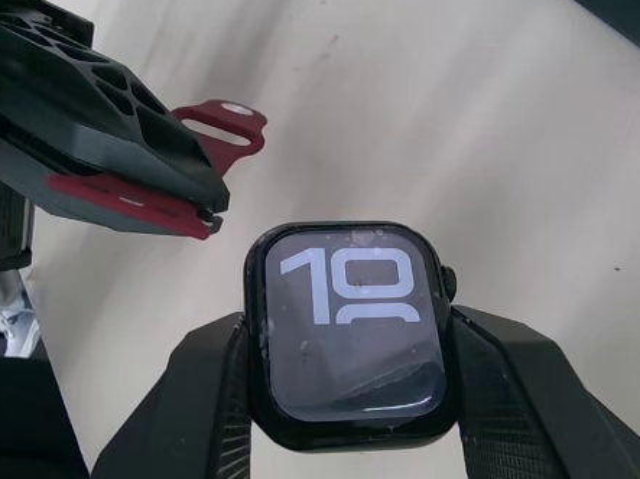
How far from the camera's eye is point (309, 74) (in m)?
0.204

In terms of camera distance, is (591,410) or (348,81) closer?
(591,410)

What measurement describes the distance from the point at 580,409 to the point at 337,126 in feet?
0.451

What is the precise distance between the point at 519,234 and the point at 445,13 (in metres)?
0.072

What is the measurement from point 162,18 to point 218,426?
281mm

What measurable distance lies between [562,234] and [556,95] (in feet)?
0.113

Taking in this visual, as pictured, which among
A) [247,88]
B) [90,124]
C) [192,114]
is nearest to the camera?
[90,124]

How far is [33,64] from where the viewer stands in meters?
0.118

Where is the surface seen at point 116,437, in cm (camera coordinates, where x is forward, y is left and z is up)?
(6.4, 2.4, -2.3)

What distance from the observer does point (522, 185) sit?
14.0cm

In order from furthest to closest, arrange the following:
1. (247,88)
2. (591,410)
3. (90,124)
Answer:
(247,88) > (90,124) > (591,410)

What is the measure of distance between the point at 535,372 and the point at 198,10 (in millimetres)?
252

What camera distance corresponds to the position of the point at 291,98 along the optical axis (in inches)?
8.19

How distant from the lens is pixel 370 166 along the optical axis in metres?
0.176

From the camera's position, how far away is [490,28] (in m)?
0.156

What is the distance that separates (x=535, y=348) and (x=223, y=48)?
0.692 feet

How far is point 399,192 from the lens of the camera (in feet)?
0.552

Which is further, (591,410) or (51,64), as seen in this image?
(51,64)

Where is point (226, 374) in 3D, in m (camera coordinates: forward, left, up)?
(0.075, 0.013, -0.018)

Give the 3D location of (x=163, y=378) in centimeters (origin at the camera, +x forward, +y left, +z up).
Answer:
(7.4, 2.1, -1.9)

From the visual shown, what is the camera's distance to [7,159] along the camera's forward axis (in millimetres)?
122

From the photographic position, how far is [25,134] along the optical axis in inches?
4.66

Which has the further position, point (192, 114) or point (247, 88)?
point (247, 88)
